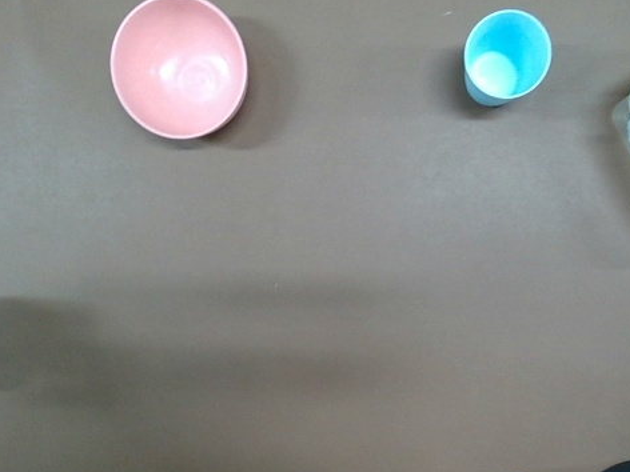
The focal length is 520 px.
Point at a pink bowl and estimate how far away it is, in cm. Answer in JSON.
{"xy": [176, 52], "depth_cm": 52.6}
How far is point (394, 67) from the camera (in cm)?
53.8
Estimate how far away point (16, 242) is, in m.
0.580
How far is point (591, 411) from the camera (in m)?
0.583
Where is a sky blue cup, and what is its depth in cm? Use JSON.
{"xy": [509, 46], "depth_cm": 50.7}
